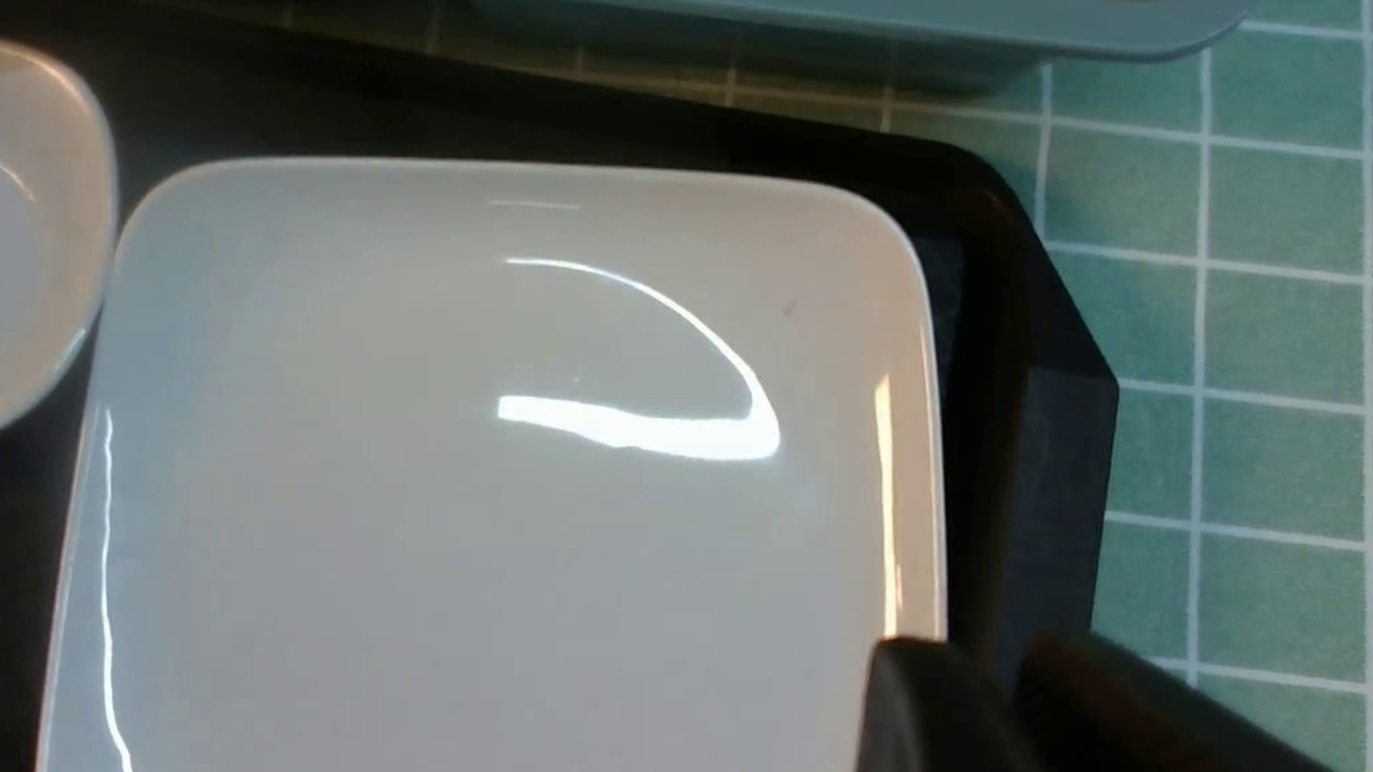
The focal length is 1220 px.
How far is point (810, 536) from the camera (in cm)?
35.2
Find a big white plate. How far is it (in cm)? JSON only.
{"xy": [504, 545], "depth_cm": 35.4}
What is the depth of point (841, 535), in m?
0.35
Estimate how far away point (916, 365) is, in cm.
35.4
